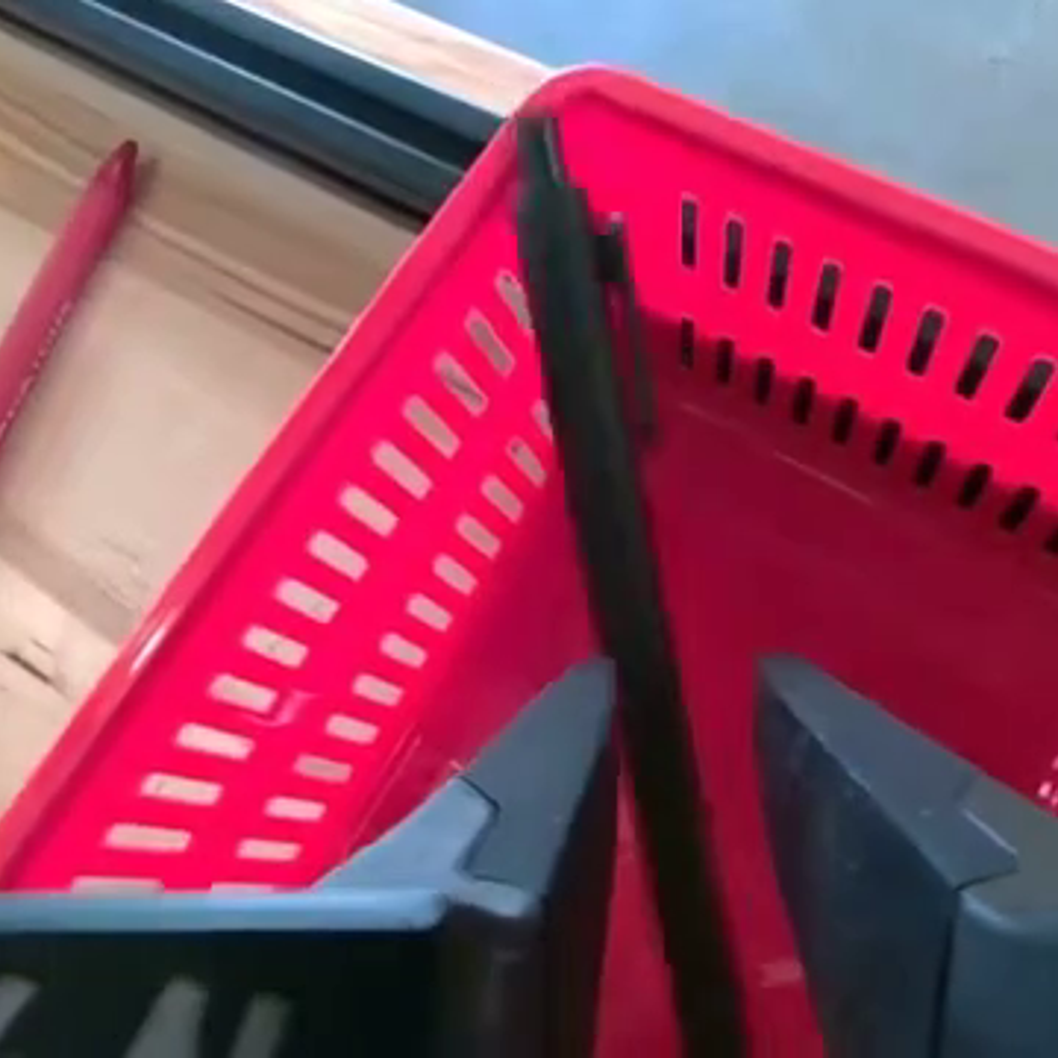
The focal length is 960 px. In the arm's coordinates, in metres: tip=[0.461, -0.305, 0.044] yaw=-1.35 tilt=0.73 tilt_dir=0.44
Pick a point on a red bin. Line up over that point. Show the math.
Red bin: at (974, 589)
Where the gripper would land: (698, 692)
Offset right in the picture ≈ 0.039 m
Offset up in the picture ≈ 0.022 m
Picture right, in the arm's axes = (cos(yaw), sin(yaw)) = (cos(-1.35), sin(-1.35)) = (0.219, -0.976)
Picture up, in the arm's axes = (-sin(yaw), cos(yaw)) = (0.976, 0.219)
Move = offset right × picture right + offset up × picture up = 0.039 × (0.219, -0.976) + 0.022 × (0.976, 0.219) = (0.030, -0.033) m
Goal = tip + move = (0.461, -0.305) + (0.030, -0.033) = (0.491, -0.338) m
Distance to move = √(0.030² + (-0.033)²) = 0.045 m
Lined up before moving (within 0.02 m)? 0.045 ≥ 0.02, so no
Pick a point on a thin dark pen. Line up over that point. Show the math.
Thin dark pen: at (589, 442)
Where the gripper would land: (698, 692)
Offset right in the picture ≈ -0.011 m
Offset up in the picture ≈ 0.026 m
Picture right, in the arm's axes = (cos(yaw), sin(yaw)) = (cos(-1.35), sin(-1.35)) = (0.219, -0.976)
Picture up, in the arm's axes = (-sin(yaw), cos(yaw)) = (0.976, 0.219)
Move = offset right × picture right + offset up × picture up = -0.011 × (0.219, -0.976) + 0.026 × (0.976, 0.219) = (0.023, 0.016) m
Goal = tip + move = (0.461, -0.305) + (0.023, 0.016) = (0.484, -0.289) m
Distance to move = √(0.023² + 0.016²) = 0.028 m
Lined up before moving (within 0.02 m)? 0.028 ≥ 0.02, so no
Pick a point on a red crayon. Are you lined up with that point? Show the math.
Red crayon: at (22, 333)
Where the gripper would land: (698, 692)
Offset right in the picture ≈ -0.140 m
Offset up in the picture ≈ 0.084 m
Picture right, in the arm's axes = (cos(yaw), sin(yaw)) = (cos(-1.35), sin(-1.35)) = (0.219, -0.976)
Picture up, in the arm's axes = (-sin(yaw), cos(yaw)) = (0.976, 0.219)
Move = offset right × picture right + offset up × picture up = -0.140 × (0.219, -0.976) + 0.084 × (0.976, 0.219) = (0.051, 0.155) m
Goal = tip + move = (0.461, -0.305) + (0.051, 0.155) = (0.512, -0.150) m
Distance to move = √(0.051² + 0.155²) = 0.163 m
Lined up (within 0.02 m)? 0.163 ≥ 0.02, so no
